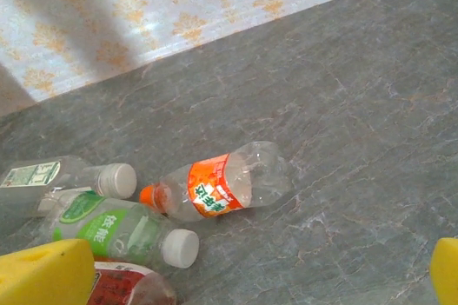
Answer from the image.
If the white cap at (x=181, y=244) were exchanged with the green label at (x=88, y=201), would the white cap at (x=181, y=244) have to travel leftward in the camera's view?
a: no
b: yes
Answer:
b
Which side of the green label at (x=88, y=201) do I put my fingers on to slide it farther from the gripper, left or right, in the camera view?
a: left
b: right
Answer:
b
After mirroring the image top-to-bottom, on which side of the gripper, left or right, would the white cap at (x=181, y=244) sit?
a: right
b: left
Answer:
b
